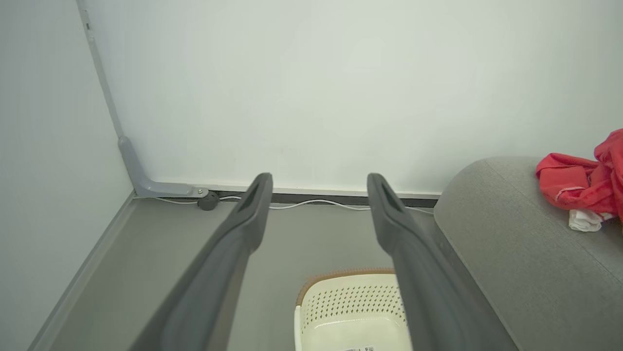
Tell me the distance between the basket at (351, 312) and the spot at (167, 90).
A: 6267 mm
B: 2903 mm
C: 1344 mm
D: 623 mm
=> D
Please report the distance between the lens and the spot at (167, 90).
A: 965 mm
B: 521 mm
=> B
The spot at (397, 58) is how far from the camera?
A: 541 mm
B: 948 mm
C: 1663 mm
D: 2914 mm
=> A
